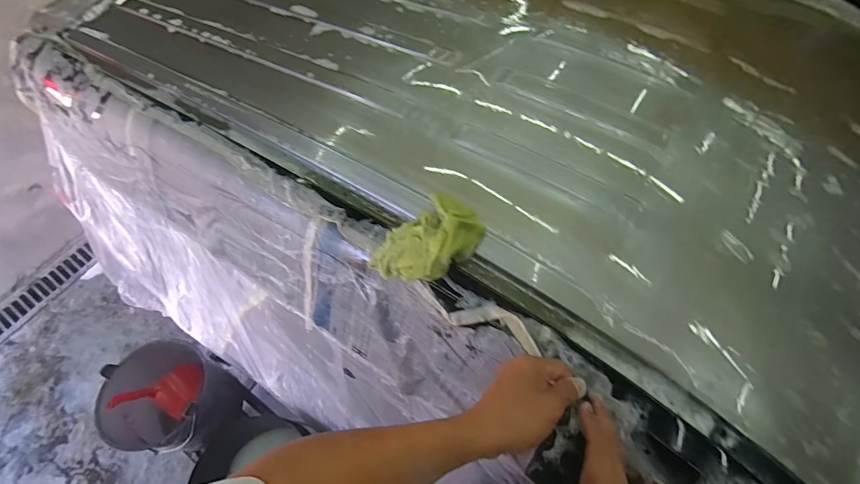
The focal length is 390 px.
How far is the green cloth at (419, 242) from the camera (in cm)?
55.2
